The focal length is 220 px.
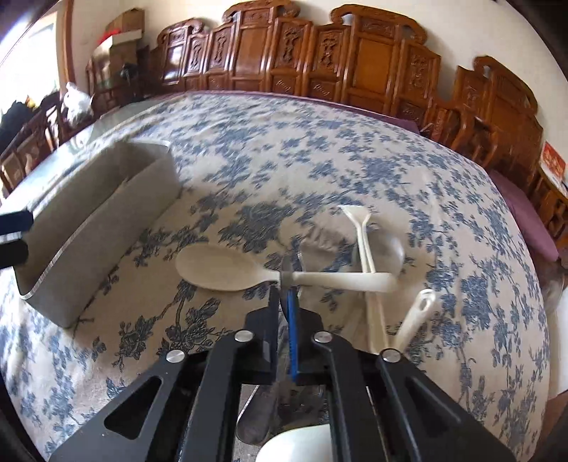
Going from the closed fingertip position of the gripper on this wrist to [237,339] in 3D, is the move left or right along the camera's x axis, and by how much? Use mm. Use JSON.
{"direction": "left", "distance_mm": 18}

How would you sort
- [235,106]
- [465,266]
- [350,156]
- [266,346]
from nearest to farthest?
[266,346], [465,266], [350,156], [235,106]

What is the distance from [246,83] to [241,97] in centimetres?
77.7

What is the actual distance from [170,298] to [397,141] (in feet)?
1.51

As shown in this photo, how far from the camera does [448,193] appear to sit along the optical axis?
0.853 ft

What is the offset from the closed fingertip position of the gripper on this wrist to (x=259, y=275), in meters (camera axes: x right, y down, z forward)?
(-0.018, -0.011, 0.030)

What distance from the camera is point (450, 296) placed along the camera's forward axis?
14.8cm

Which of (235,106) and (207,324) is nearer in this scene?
(207,324)

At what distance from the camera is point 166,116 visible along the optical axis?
432mm

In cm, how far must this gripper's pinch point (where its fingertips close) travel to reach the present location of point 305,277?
2.4

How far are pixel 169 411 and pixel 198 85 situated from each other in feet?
5.55

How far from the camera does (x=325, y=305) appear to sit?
146 millimetres

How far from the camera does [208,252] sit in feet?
0.52

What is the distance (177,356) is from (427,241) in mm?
232

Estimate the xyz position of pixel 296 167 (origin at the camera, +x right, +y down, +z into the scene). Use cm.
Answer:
(1.7, -8.9, 26.0)

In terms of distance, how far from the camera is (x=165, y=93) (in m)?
1.28

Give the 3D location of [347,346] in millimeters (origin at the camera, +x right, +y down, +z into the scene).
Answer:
(23, 38, 70)

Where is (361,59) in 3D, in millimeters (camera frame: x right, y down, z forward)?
(406, -930, 783)

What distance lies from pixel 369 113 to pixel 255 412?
3.639 feet

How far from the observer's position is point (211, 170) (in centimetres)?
25.3

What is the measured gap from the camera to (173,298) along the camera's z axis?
0.14m

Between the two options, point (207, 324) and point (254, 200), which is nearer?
point (207, 324)

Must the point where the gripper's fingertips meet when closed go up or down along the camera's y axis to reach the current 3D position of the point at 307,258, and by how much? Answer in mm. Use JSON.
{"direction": "up", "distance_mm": 22}

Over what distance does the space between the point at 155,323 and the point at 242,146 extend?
260 mm

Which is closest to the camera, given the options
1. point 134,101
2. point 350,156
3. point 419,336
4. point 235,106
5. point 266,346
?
point 266,346

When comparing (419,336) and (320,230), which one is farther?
(320,230)

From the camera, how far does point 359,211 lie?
0.18 meters
